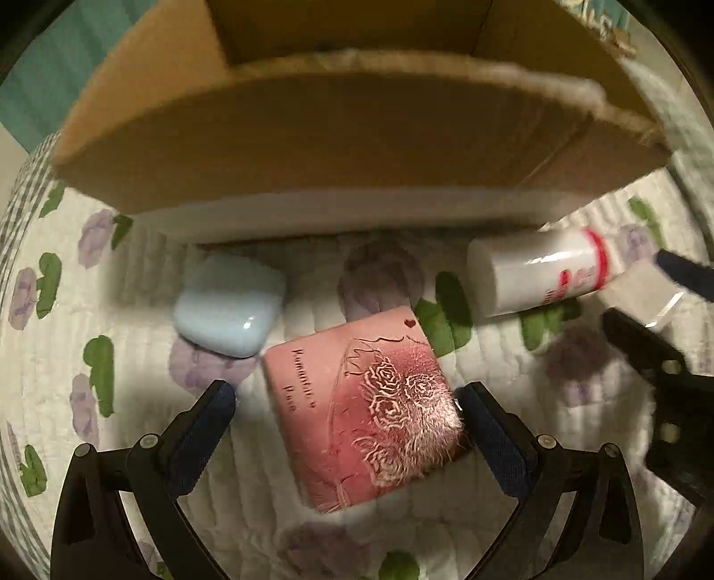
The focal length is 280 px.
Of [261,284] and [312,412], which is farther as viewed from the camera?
[261,284]

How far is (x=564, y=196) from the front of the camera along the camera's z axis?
0.073 meters

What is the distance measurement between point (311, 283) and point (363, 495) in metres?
0.094

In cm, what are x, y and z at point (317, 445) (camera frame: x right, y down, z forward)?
(-1.1, 5.1, 9.0)

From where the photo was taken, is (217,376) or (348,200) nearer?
(348,200)

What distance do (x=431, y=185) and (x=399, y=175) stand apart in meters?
0.012

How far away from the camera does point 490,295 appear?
4.05 inches

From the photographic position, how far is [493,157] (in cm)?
5.7

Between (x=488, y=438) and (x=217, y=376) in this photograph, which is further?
(x=217, y=376)

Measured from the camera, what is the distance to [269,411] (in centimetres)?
10.6

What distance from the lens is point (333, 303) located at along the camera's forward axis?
0.124 metres

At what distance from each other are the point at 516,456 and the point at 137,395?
0.526 feet

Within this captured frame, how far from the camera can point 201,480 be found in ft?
0.306

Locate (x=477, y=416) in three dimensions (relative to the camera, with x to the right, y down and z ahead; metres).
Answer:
(0.049, 0.042, 0.089)

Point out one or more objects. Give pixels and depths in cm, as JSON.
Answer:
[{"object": "box wall", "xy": [357, 147], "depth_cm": 5.6}, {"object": "pale blue case", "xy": [230, 309], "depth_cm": 11.0}, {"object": "pink rose-printed box", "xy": [366, 410], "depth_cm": 9.6}]

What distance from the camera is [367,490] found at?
0.083m

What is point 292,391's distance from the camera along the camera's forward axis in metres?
0.100

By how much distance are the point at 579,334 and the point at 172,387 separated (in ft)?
0.682
